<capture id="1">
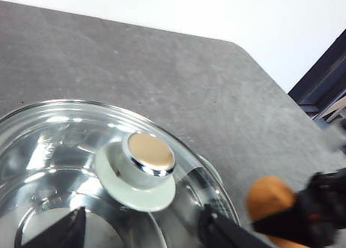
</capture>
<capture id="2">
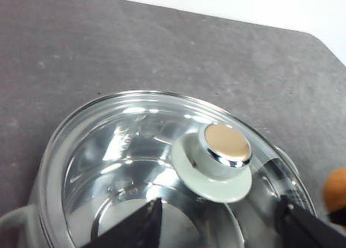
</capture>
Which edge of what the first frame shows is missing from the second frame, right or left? right
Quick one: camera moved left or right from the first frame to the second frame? left
